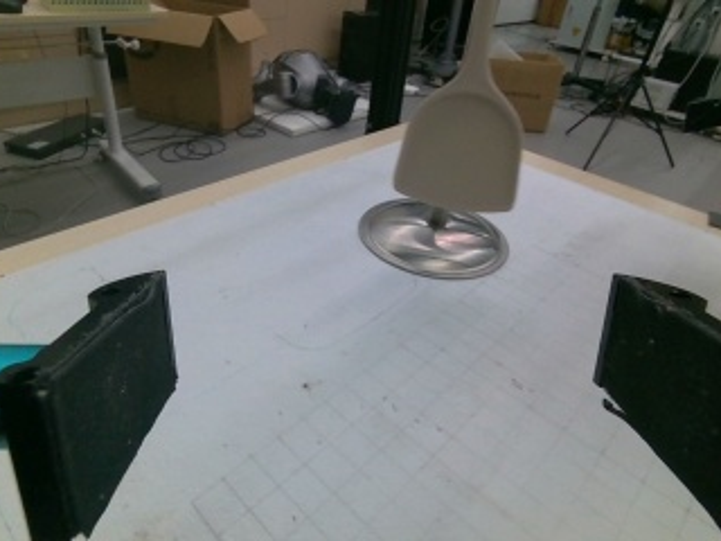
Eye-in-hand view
Input: Of point <167, 192> and point <149, 249>, which one is farther from the camera?
Output: Point <167, 192>.
Input: Which of these is closer to the viewer: point <260, 185> or point <377, 91>?
Output: Point <260, 185>.
Input: Between point <377, 91> and point <650, 391>, how far is it? Use mm. No need to be exact.
Output: 1597 mm.
Input: Camera distance of point <650, 391>? Use mm. No need to be exact.
Output: 83 mm.
Input: Relative to the camera, is point <253, 147> nearer than point <422, 510>?
Output: No.
Input: I need the actual distance from point <253, 147> to point <149, 249>, not the on-screen one. Use mm. No need to be exact.
Output: 1888 mm.
Input: Please compute the straight-line distance between point <422, 510> and point <167, 192>. Use mm. No need to be exact.
Output: 1761 mm.
